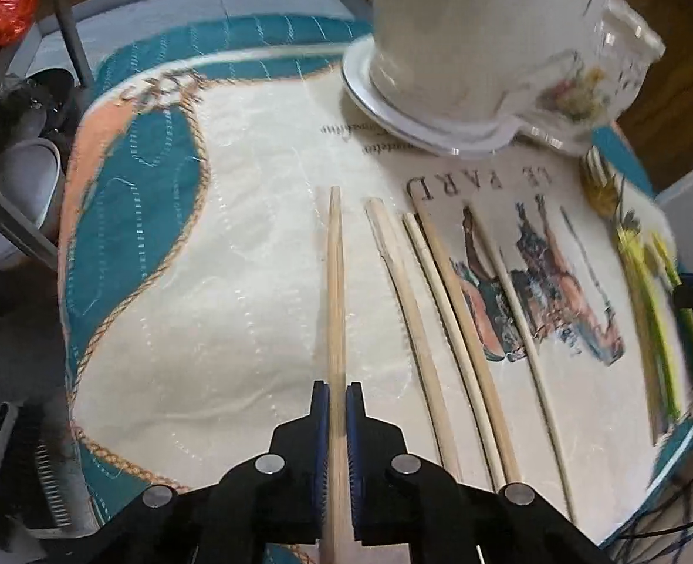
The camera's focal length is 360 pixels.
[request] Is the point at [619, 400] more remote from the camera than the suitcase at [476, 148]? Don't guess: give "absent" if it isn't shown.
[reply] absent
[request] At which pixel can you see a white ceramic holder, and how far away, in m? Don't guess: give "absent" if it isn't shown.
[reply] [480, 46], 0.105m
